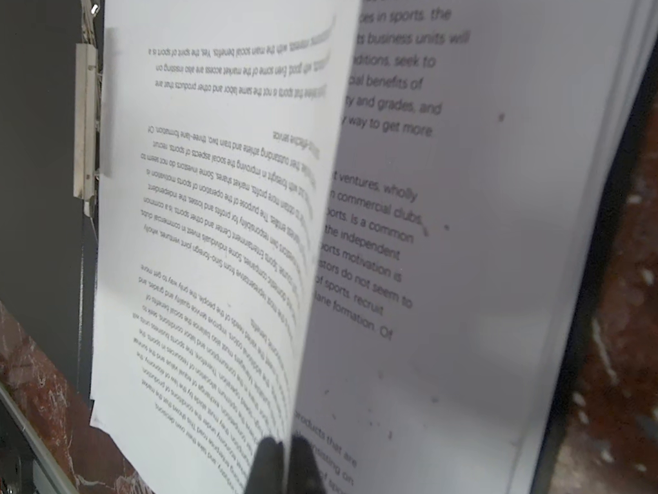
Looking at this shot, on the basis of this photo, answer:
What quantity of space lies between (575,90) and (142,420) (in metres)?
0.236

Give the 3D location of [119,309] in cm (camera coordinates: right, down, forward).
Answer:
(-11.7, 3.2, 23.2)

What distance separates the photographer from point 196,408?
0.665ft

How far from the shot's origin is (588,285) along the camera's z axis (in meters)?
0.106

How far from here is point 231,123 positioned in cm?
16.3

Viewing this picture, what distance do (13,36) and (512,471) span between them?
38.4 centimetres

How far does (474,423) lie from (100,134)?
213 mm

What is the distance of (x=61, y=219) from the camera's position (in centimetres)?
27.1

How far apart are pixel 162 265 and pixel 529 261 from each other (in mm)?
158

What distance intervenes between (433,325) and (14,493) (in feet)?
1.383

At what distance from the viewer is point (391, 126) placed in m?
0.126

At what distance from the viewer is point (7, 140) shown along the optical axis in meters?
0.319

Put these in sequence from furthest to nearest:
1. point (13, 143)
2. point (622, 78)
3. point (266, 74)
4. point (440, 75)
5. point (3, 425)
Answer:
point (3, 425) > point (13, 143) > point (266, 74) > point (440, 75) > point (622, 78)

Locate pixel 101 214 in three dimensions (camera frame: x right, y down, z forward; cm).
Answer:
(-12.8, -1.7, 23.0)

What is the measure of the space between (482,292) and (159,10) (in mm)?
169

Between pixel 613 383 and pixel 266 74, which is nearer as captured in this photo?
pixel 613 383

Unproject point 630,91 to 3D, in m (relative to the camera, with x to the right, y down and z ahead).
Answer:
(0.061, -0.030, 0.095)

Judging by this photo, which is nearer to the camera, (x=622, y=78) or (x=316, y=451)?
(x=622, y=78)

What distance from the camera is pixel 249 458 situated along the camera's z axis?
0.600ft

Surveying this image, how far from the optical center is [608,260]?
0.340 ft

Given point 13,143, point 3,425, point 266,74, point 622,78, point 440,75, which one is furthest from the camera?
point 3,425

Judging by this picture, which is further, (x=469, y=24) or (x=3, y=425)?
(x=3, y=425)

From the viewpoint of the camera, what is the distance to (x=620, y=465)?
0.109m
